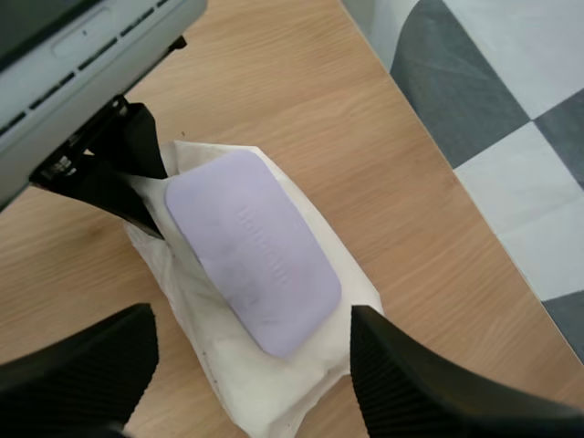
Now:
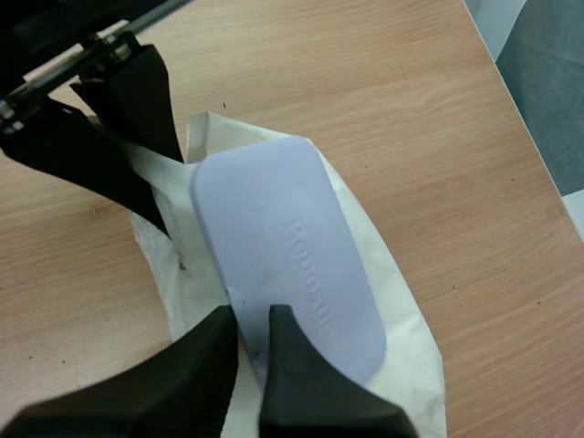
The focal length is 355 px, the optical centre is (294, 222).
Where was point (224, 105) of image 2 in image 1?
[182, 133]
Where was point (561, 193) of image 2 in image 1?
[452, 167]
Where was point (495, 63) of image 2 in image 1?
[389, 74]
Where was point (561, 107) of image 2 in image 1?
[440, 103]
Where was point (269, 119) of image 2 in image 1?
[222, 140]
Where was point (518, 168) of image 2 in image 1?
[419, 152]
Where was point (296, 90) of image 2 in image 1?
[239, 114]
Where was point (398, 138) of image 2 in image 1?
[326, 141]
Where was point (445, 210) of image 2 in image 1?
[370, 192]
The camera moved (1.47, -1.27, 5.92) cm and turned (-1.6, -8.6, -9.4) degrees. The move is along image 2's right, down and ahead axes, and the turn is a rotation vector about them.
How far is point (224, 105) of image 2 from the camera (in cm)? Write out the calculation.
In image 1: (182, 133)
Lens distortion: small
With the camera's turn undone = (182, 133) rotated by (1.6, 8.6, 9.4) degrees = (254, 113)
Disparity in x = 254 - 224 = 30 px
Pixels from centre = 254 - 294 = -40 px
Depth = (focal length * move right - pixels from centre * move ahead) / disparity = (355 * 1.47 - (-40) * 5.92) / 30 = (521.85 - (-236.8)) / 30 = 758.65 / 30 = 25.3 cm
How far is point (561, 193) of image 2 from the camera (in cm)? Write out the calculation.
In image 1: (452, 167)
Lens distortion: small
With the camera's turn undone = (452, 167) rotated by (1.6, 8.6, 9.4) degrees = (530, 185)
Disparity in x = 530 - 561 = -31 px
Pixels from centre = 530 - 294 = 236 px
Depth = (focal length * move right - pixels from centre * move ahead) / disparity = (355 * 1.47 - 236 * 5.92) / (-31) = (521.85 - 1397.12) / (-31) = -875.27 / (-31) = 28.2 cm
